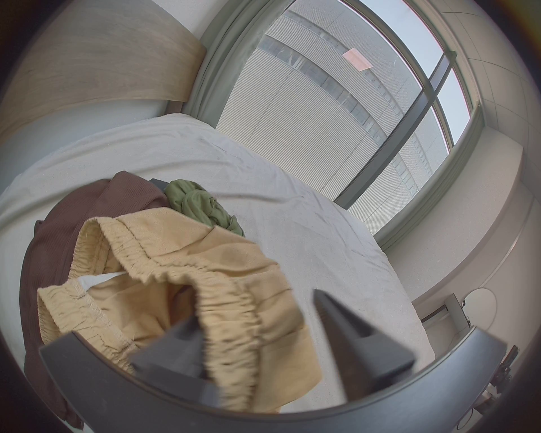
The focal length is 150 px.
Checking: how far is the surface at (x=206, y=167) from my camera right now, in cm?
Estimated at 45.3 cm.
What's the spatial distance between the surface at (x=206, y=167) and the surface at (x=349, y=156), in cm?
About 128.5 cm.
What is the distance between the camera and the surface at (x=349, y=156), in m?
Around 1.203 m.
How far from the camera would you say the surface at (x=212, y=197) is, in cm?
I'd estimate 25.5 cm.
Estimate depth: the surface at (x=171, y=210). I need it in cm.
The depth is 16.3 cm.
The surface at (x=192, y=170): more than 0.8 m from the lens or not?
Nope.
